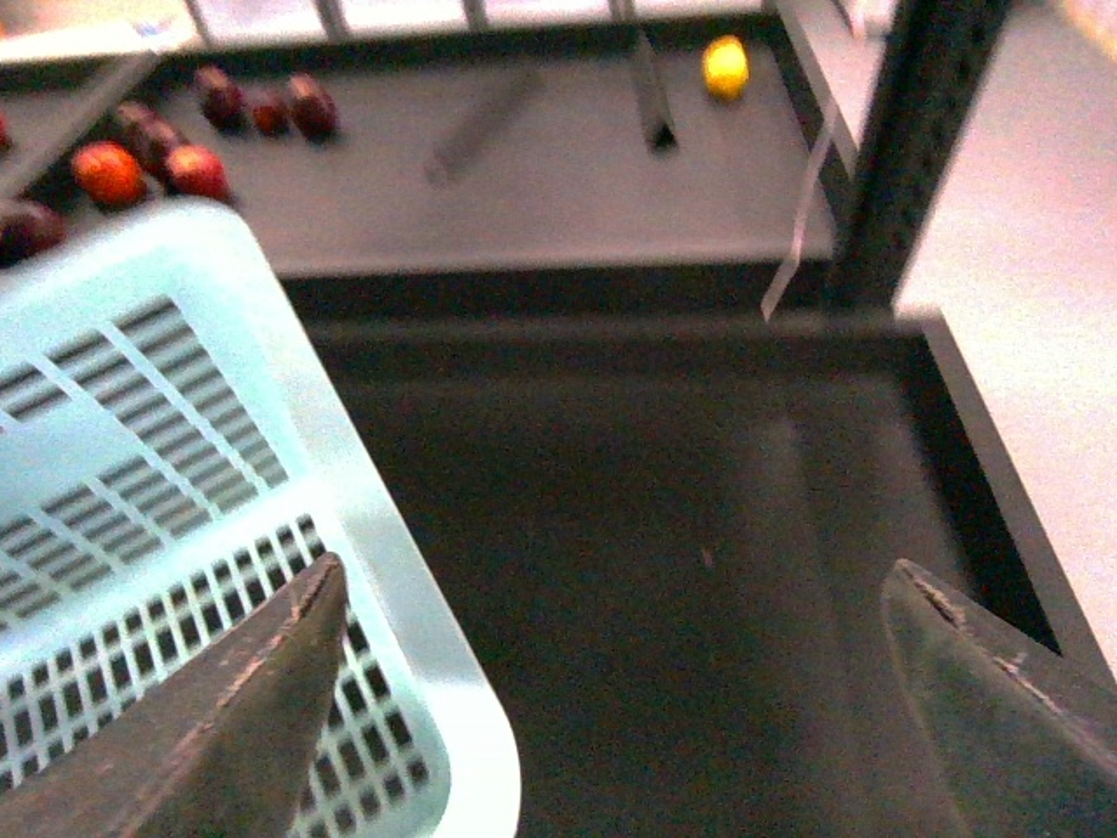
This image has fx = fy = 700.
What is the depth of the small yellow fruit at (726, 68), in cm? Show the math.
Physical size ≈ 7.0 cm
Edge pixels: (704, 68), (747, 68)
Size in pixels = 747 - 704 = 43 px
Depth = focal length · physical size / size in pixels = 700 · 7.0 / 43 = 114.0 cm
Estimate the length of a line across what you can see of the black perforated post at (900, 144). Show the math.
Physical size ≈ 7.1 cm
Edge pixels: (867, 132), (947, 162)
Size in pixels = √((947 - 867)² + (162 - 132)²) = 85 px
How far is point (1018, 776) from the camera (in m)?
0.074
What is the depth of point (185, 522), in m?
0.397
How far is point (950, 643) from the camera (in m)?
0.084
